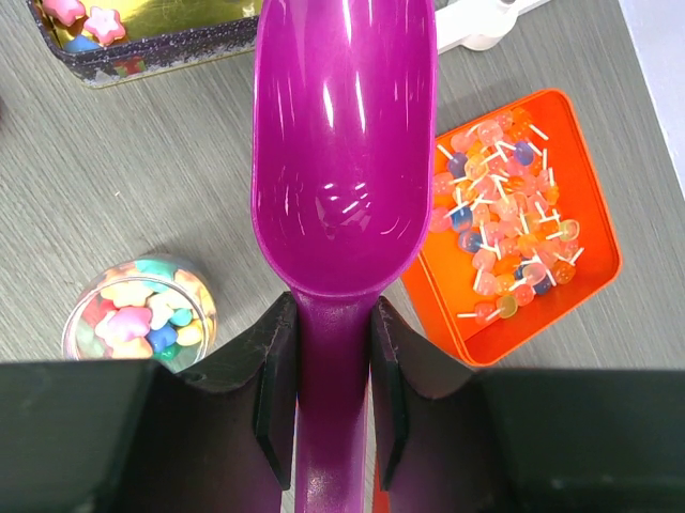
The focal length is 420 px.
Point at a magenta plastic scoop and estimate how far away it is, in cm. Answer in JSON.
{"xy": [346, 66], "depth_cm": 15.5}
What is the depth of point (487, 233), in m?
0.390
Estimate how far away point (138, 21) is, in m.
0.294
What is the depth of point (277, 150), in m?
0.146
